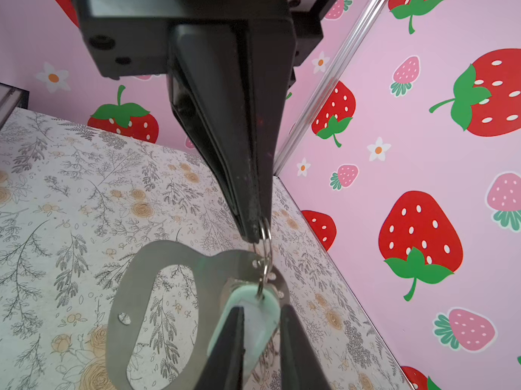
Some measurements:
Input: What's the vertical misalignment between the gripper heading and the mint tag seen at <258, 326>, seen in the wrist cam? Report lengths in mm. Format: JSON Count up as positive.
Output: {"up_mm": -5}
